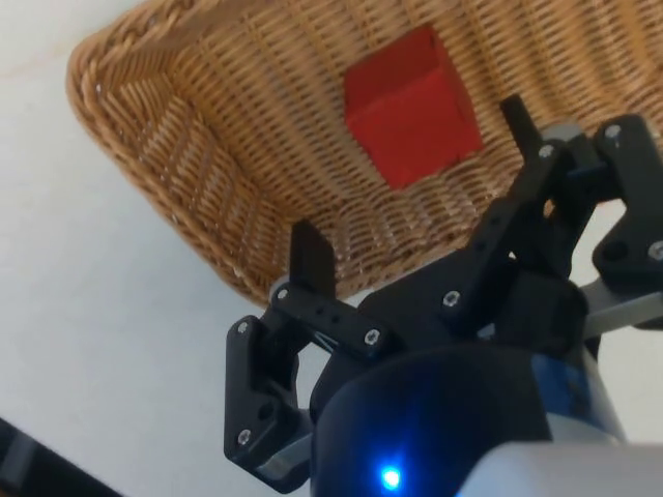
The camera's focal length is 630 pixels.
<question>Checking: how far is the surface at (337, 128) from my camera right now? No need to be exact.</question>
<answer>14 inches.</answer>
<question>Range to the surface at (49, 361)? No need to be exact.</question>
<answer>21 inches.</answer>
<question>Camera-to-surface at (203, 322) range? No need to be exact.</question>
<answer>19 inches.</answer>
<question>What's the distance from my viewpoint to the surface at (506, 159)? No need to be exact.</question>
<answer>14 inches.</answer>
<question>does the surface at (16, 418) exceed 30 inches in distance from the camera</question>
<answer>Nope.</answer>
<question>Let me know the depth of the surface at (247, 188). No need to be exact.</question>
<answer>15 inches.</answer>
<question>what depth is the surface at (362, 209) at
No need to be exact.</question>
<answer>15 inches.</answer>
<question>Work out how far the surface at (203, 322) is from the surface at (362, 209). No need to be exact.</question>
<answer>7 inches.</answer>
